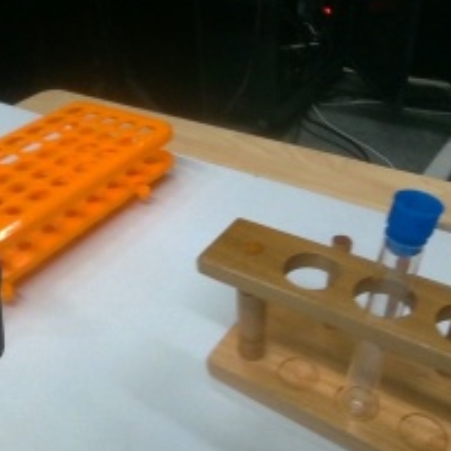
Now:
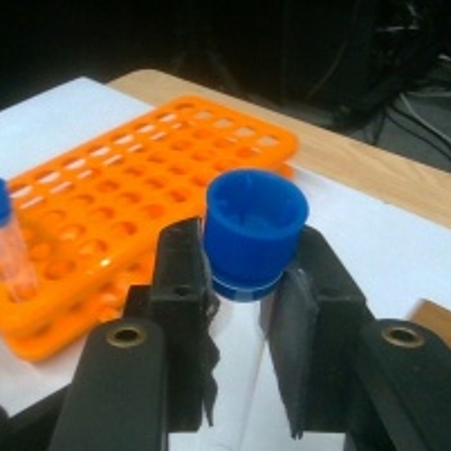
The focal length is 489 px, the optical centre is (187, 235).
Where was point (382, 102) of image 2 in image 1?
[296, 113]
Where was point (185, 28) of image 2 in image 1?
[101, 58]
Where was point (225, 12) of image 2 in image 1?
[138, 41]
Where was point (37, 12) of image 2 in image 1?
out of view
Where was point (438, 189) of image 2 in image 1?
[306, 164]
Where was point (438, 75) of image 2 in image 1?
[344, 86]
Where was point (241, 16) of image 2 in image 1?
[153, 44]
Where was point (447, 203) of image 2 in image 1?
[312, 173]
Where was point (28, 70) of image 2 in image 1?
out of view
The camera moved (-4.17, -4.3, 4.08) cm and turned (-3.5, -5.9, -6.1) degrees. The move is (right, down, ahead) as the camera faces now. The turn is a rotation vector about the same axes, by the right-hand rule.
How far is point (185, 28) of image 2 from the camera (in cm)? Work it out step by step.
Same point in image 1: (101, 58)
Lens distortion: small
Without the rotation = (101, 58) rotated by (3.5, 5.9, 6.1) degrees = (172, 20)
Shift in x = 172 - 185 = -13 px
Pixels from centre = 172 - 187 = -15 px
Depth = (focal length · move right - pixels from centre · move ahead) / shift = (489 · (-4.17) - (-15) · 4.08) / (-13) = (-2039.13 - (-61.2)) / (-13) = -1977.93 / (-13) = 152.1 cm
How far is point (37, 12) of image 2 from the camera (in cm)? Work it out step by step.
Same point in image 1: out of view, so can't triangulate
Depth by eye ≈ 120.1 cm
